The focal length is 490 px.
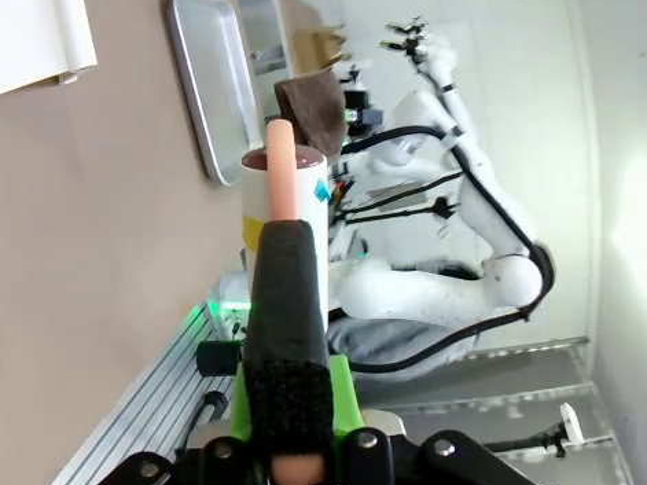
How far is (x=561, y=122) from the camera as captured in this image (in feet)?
12.286

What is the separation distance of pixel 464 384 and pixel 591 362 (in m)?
1.244

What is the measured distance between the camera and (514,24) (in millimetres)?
3568

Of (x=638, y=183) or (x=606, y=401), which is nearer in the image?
(x=638, y=183)

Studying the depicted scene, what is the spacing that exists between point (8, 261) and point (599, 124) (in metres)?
4.032

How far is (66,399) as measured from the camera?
43.0 centimetres

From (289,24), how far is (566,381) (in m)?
3.705

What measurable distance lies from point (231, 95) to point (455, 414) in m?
3.608

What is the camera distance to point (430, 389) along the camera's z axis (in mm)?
4301

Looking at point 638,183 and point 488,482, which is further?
point 638,183

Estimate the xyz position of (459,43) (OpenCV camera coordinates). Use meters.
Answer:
(1.115, -1.619, 3.728)

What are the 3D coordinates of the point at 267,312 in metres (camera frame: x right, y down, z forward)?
(-0.014, 0.017, 0.121)

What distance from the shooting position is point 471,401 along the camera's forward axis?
13.042ft

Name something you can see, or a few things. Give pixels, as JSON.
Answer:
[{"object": "white container", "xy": [289, 190]}]

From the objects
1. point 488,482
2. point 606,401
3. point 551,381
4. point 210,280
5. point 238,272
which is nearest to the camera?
point 488,482

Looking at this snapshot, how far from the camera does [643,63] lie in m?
2.422

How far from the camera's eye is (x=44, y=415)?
15.53 inches

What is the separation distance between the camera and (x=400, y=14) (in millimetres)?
3743
